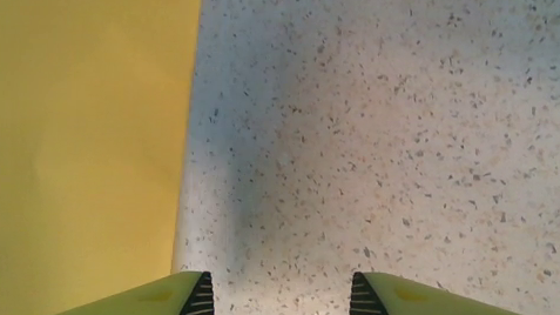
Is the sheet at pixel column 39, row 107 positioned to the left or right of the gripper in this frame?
left
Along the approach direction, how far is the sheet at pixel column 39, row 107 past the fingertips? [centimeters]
7.8
